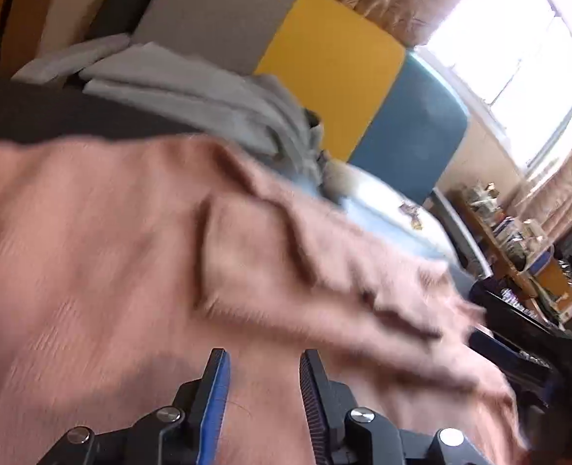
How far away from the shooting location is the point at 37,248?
13.2 centimetres

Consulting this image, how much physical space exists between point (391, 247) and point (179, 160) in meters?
0.25

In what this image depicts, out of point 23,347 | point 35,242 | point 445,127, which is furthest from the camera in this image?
point 445,127

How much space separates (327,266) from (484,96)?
4.610 ft

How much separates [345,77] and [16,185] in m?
0.83

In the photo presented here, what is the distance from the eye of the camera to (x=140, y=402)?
113 millimetres

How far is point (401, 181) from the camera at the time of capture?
3.126 ft

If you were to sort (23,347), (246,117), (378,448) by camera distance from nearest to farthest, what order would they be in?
(378,448), (23,347), (246,117)

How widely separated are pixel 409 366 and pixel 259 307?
0.14 meters

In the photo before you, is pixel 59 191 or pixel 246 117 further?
pixel 246 117

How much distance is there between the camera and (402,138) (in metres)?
0.89

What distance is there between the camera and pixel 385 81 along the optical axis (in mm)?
802

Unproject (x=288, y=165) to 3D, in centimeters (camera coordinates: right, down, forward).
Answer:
(0.6, -14.8, 65.6)

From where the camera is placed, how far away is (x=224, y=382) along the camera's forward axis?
9.9 cm

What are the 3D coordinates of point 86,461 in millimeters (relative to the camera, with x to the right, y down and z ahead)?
(-48, 54, 45)

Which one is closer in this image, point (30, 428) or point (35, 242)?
point (30, 428)

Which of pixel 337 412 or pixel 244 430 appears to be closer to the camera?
pixel 337 412

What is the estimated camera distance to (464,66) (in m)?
1.02

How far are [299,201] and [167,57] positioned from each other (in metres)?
0.60

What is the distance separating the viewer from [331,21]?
0.71 metres

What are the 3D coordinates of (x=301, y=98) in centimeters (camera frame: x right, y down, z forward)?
(4.8, -37.8, 79.5)

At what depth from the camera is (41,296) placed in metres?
0.12

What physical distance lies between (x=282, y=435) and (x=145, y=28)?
94.0 centimetres
